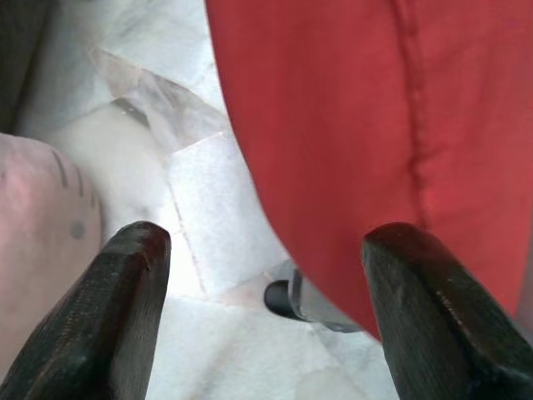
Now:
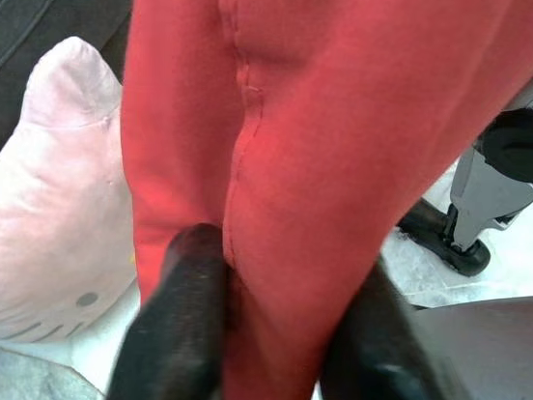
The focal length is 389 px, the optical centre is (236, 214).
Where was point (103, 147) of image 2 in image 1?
[6, 202]
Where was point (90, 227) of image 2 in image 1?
[22, 282]
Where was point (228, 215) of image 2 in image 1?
moved
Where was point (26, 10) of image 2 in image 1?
out of view
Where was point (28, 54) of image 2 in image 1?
out of view
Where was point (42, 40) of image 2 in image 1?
out of view
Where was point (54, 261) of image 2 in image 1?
out of view
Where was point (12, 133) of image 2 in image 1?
out of view
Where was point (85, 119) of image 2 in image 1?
out of view
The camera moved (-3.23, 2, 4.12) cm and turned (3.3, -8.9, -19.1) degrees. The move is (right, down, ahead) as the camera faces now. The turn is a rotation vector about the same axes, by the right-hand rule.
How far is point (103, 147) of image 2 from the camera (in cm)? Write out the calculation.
Match in image 1: (6, 202)
Lens distortion: small
With the camera's turn undone = (6, 202) rotated by (-3.3, 8.9, 19.1) degrees = (93, 165)
Parallax in y = 165 - 147 = 18 px
Pixels from centre = 165 - 214 = -49 px
Depth = (focal length · move down - pixels from centre · move ahead) / parallax = (389 · 2 - (-49) · 4.12) / 18 = (778 - (-201.88)) / 18 = 979.88 / 18 = 54.4 cm
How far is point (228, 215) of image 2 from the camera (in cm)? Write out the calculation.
Match in image 1: it moved, so can't triangulate
Depth by eye ≈ 7.0 cm
